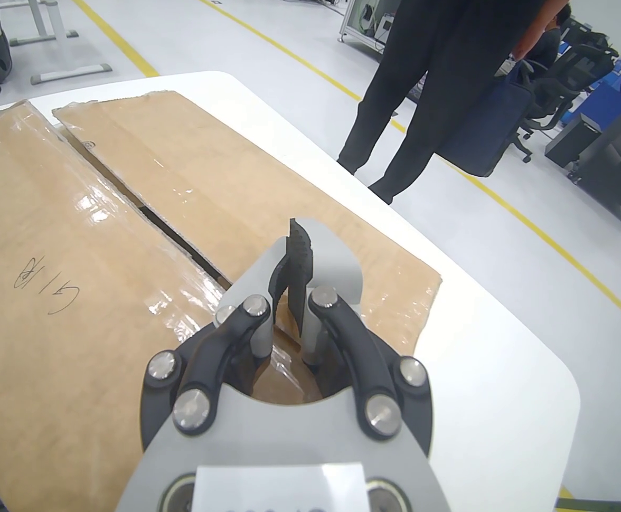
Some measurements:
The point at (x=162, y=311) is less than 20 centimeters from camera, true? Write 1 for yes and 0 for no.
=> 1
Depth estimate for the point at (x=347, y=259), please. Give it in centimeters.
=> 10.1 centimeters
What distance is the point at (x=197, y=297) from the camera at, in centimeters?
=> 12.4 centimeters
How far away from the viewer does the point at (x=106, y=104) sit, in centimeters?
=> 19.2 centimeters
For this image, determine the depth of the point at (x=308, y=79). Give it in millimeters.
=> 2008 millimeters
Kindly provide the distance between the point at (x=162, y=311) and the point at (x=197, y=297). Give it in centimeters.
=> 1.7 centimeters
